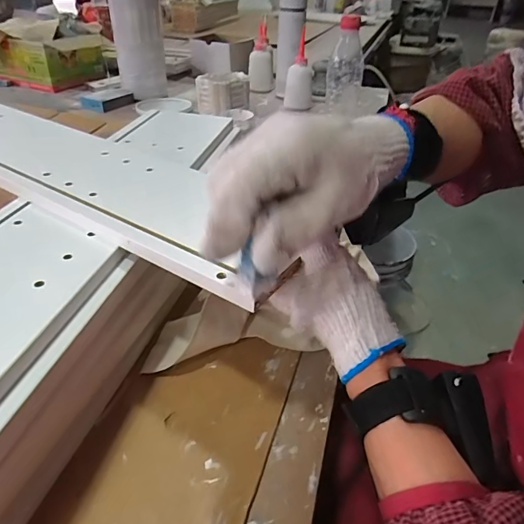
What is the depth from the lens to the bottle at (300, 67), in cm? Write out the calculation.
Opposite edges: (304, 25), (302, 111)
Physical size parallel to the image plane ≈ 20.4 cm
Size in pixels = √((304 - 302)² + (111 - 25)²) = 86 px
Focal length ≈ 420 px
Depth = focal length · physical size / size in pixels = 420 · 20.4 / 86 = 99.6 cm
